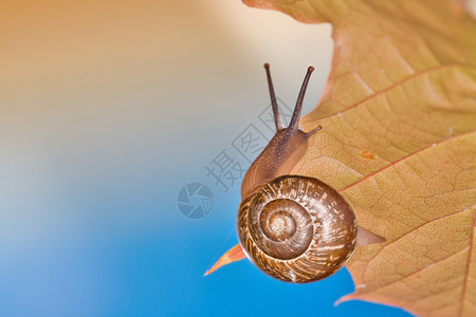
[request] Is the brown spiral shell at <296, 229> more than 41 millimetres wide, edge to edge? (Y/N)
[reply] N.
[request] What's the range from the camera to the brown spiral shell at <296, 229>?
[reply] 11.6 centimetres.
